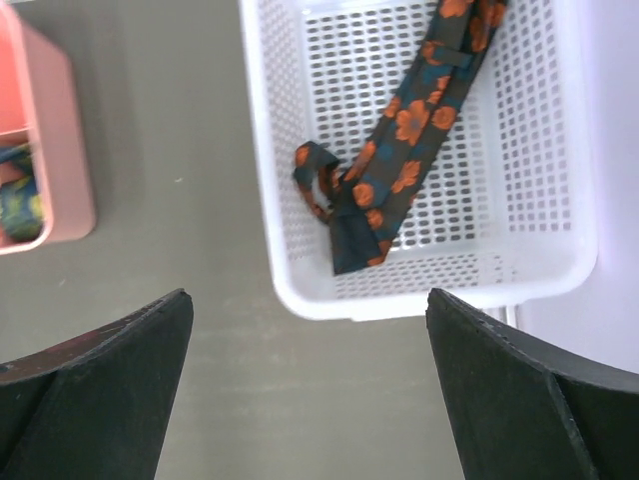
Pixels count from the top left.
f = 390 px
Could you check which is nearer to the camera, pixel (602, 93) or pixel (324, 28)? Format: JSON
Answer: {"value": "pixel (602, 93)"}
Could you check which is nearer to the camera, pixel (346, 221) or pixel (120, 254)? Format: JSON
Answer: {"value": "pixel (346, 221)"}
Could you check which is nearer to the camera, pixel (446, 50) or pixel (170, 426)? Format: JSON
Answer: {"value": "pixel (446, 50)"}
